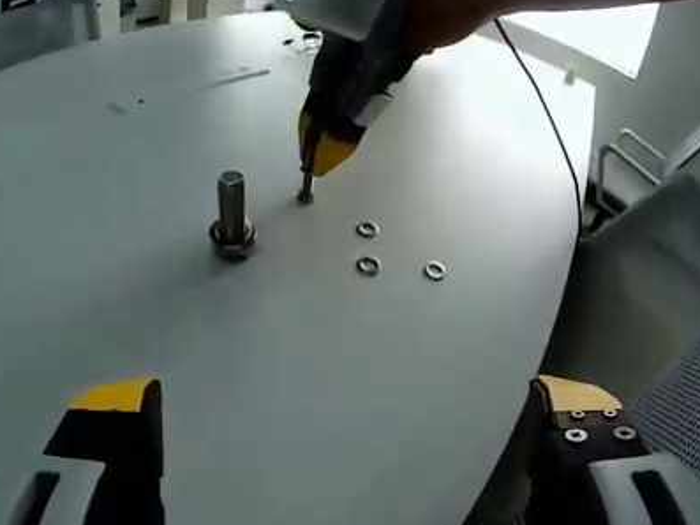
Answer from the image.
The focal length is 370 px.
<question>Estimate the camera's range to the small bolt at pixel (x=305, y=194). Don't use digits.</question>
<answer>Thirty-four centimetres.</answer>
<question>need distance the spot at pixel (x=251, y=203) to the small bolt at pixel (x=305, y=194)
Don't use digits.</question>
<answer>Five centimetres.</answer>
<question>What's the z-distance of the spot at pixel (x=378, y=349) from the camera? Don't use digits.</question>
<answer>Twenty-five centimetres.</answer>
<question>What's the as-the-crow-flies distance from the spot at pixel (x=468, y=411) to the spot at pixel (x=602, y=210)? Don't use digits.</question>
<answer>One hundred thirty-nine centimetres.</answer>
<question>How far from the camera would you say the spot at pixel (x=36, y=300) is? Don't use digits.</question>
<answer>Twenty-one centimetres.</answer>
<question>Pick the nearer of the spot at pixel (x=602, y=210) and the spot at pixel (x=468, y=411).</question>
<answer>The spot at pixel (x=468, y=411).</answer>
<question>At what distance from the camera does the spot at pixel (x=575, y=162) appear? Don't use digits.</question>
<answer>Fifty-six centimetres.</answer>
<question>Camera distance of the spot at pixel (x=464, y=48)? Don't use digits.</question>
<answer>One hundred twenty-one centimetres.</answer>
